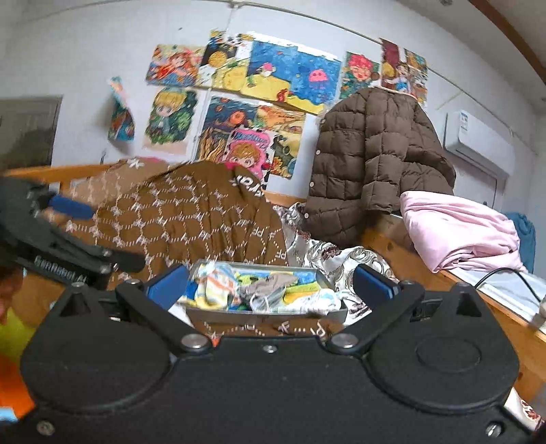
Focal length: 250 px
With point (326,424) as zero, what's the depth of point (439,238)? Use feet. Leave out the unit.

1.7

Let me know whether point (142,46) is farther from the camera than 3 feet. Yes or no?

yes

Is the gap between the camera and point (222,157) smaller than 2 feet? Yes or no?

no

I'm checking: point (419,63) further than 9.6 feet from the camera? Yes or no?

no

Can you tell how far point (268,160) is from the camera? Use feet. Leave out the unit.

4.4

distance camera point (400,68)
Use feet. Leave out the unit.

4.6

